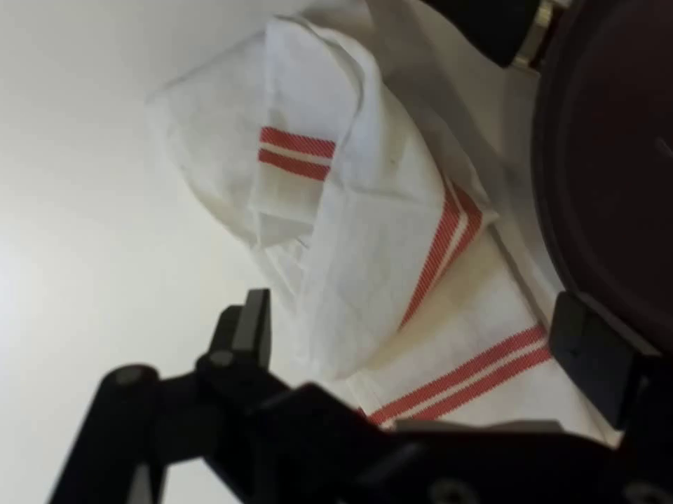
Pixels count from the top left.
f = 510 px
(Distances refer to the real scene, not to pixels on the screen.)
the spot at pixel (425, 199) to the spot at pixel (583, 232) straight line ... 9.7 centimeters.
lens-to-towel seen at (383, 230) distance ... 30.0 centimeters.
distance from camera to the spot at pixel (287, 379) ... 34.8 centimeters.
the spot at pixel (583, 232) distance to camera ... 30.7 centimeters.
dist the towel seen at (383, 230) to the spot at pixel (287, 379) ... 12.6 centimeters.
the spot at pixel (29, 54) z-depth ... 32.6 centimeters.
